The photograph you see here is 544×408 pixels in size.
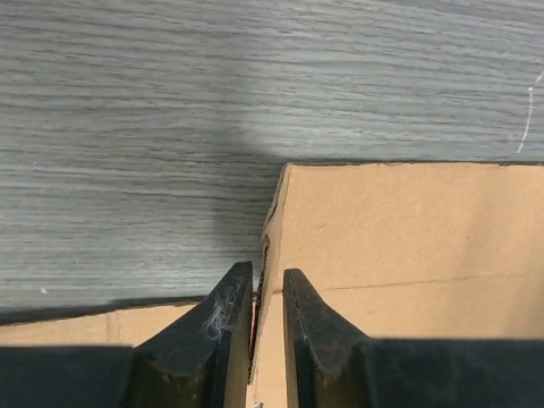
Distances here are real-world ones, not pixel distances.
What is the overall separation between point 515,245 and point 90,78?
207 mm

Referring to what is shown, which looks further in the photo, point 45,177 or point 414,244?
point 414,244

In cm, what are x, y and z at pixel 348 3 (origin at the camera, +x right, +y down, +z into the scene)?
(2.7, -7.1, 16.0)

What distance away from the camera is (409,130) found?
18.5cm

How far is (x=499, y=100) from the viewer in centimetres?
19.1

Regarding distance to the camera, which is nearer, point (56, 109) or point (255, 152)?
point (56, 109)

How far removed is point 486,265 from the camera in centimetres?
22.1

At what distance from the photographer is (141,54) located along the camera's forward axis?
148 millimetres

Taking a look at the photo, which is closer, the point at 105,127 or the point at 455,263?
the point at 105,127

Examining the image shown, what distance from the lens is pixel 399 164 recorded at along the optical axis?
0.189 metres

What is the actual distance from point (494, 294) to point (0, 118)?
23.4cm

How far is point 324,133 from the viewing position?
6.89 inches

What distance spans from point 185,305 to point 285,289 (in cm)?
8.0

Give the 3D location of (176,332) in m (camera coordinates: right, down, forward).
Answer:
(-0.019, 0.025, 0.086)

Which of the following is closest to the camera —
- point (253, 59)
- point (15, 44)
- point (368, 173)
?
point (15, 44)

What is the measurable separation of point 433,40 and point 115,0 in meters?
0.117

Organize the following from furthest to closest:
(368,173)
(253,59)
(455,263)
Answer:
(455,263), (368,173), (253,59)

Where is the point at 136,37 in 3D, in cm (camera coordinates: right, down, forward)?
(-4.4, -5.4, 14.6)

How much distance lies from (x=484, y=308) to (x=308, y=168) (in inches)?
5.13

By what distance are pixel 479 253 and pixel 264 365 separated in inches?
4.65

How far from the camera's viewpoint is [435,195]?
199mm

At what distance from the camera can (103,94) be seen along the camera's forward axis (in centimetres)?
14.9

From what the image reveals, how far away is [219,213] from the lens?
175 mm
